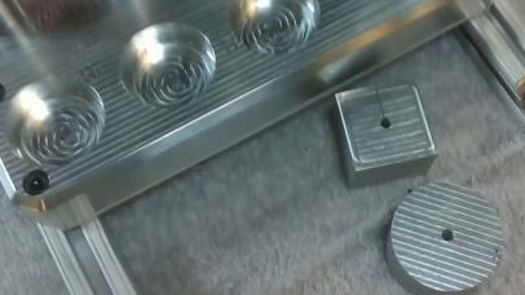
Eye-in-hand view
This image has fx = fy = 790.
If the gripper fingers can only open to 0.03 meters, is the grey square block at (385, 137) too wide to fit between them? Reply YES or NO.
YES

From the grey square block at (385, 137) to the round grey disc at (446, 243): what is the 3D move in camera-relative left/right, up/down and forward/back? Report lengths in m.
right: 0.025, down: 0.046, back: 0.017

